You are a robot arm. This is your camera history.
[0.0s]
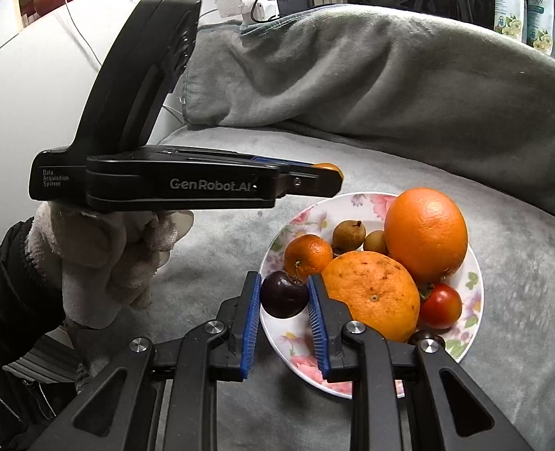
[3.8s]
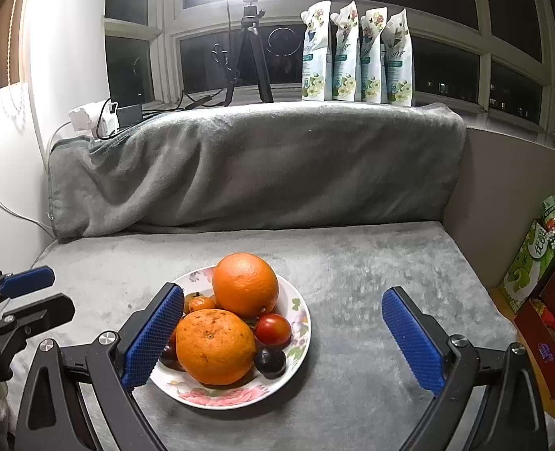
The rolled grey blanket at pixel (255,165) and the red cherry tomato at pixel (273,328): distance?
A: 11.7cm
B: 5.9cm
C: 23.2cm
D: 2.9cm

C: 23.2cm

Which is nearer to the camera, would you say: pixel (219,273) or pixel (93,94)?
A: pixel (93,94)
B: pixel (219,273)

B: pixel (219,273)

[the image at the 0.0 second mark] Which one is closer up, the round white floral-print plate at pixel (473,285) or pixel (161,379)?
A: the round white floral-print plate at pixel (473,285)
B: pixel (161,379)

B: pixel (161,379)

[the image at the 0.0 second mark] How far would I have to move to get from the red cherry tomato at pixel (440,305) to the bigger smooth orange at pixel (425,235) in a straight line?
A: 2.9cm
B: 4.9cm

B: 4.9cm

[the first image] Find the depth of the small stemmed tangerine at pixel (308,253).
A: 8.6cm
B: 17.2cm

B: 17.2cm

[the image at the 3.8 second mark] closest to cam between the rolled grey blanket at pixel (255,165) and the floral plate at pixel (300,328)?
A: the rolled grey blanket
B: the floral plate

B: the floral plate

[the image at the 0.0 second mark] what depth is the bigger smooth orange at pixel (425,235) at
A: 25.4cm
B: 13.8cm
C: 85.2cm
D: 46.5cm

B: 13.8cm

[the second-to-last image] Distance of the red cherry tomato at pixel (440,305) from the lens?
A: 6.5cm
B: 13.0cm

B: 13.0cm

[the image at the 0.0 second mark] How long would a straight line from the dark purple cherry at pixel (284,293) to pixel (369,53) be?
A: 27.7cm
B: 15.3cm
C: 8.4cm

A: 27.7cm

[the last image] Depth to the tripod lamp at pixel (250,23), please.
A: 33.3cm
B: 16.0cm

A: 33.3cm

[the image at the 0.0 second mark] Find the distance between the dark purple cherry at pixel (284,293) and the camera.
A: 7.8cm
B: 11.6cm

B: 11.6cm

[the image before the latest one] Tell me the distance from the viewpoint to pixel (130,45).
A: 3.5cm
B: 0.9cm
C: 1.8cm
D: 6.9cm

D: 6.9cm

